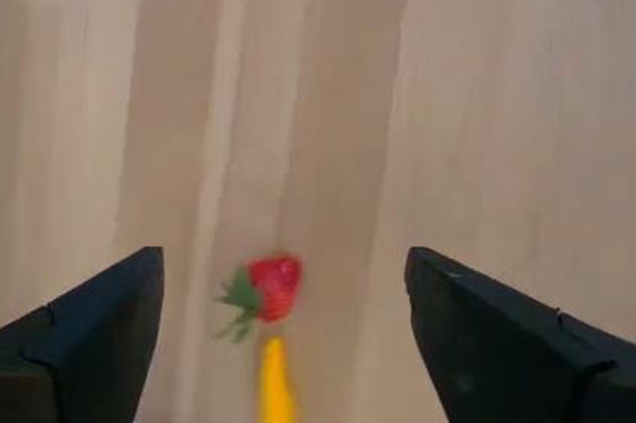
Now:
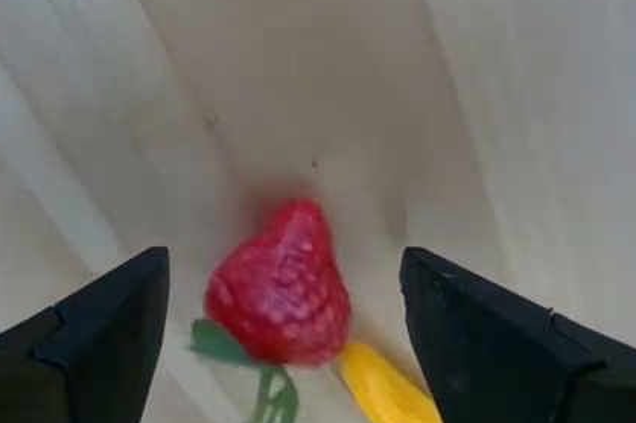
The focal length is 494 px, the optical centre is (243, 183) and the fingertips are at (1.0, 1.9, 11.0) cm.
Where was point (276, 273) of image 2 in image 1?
[277, 277]
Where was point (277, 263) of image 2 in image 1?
[280, 273]
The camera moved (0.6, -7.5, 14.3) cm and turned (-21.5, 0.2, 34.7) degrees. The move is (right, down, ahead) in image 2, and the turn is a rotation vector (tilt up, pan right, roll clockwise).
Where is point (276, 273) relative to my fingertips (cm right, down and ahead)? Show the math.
Match in image 1: (277, 277)
Lens distortion: small
Without the rotation = (277, 277) rotated by (21.5, -0.2, -34.7) degrees = (268, 65)
Shift in y = 65 − 273 = -208 px
Pixels from centre = 65 − 183 = -118 px
Depth = (focal length × move down − pixels from centre × move ahead) ÷ shift = (494 × (-7.5) − (-118) × 14.3) ÷ (-208) = (-3705 − (-1687.4)) ÷ (-208) = -2017.6 ÷ (-208) = 9.7 cm
Right of the camera = (x − centre x) × depth ÷ focal length = (276 − 243) × 9.7 ÷ 494 = 0.6 cm
Down from the camera = (y − centre y) × depth ÷ focal length = (273 − 183) × 9.7 ÷ 494 = 1.8 cm
From the fingertips = (right, down, depth) − fingertips = (0.6, 1.8, 9.7) − (1.0, 1.9, 11.0) = (-0.4, -0.1, -1.3) cm
Between the fingers? yes
